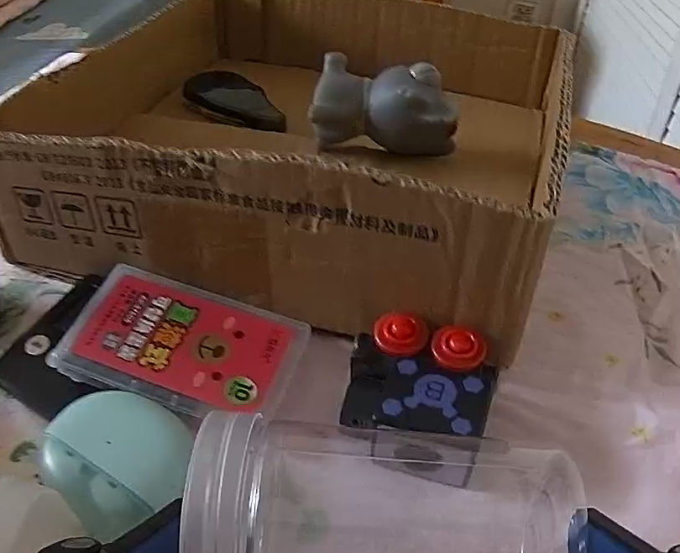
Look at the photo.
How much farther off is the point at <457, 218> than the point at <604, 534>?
Approx. 9.1 cm

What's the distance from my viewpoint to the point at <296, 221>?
Approx. 21.8 cm

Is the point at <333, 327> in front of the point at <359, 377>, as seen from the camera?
No

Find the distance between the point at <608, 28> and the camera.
Approx. 110.6 cm

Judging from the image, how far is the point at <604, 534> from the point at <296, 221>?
Approx. 14.7 cm

